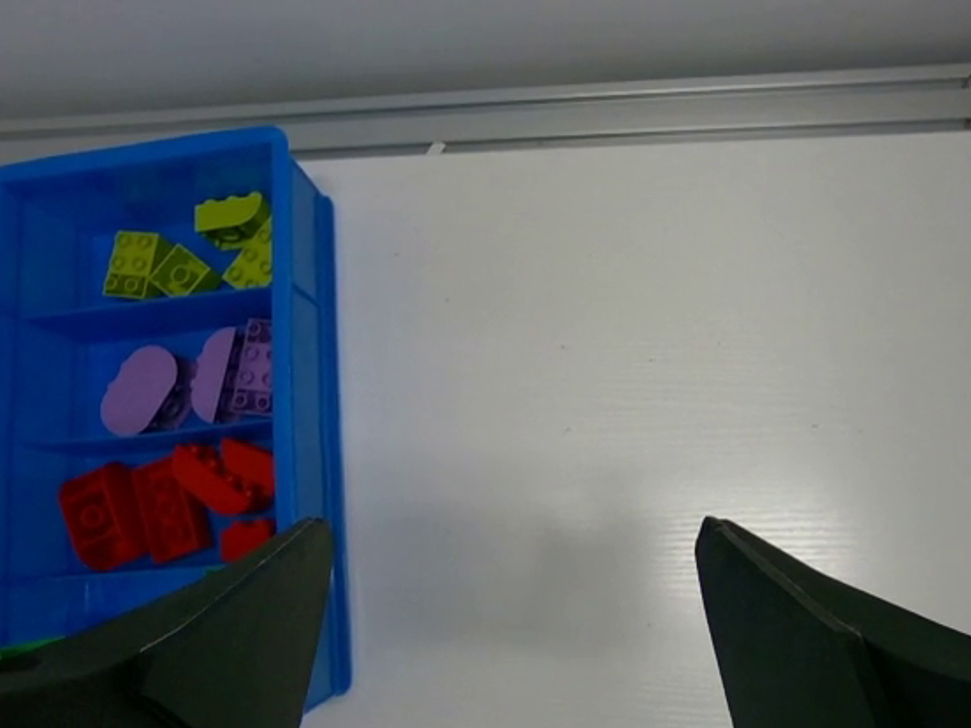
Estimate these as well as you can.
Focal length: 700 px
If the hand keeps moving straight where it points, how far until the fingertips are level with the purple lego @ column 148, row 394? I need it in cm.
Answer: 22.9 cm
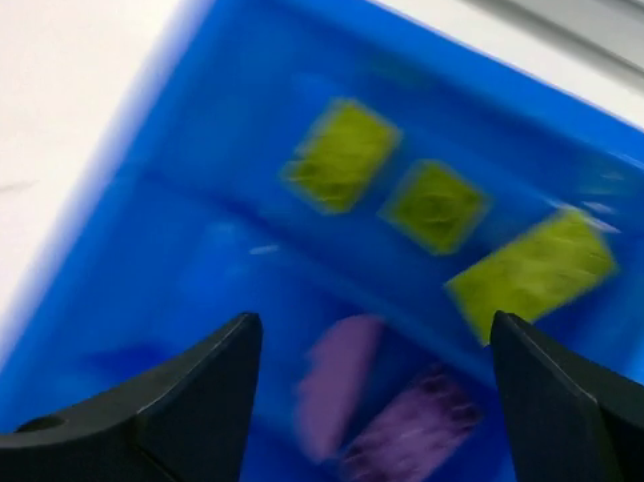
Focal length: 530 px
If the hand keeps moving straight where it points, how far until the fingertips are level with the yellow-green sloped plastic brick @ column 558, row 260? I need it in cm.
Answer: 5.8 cm
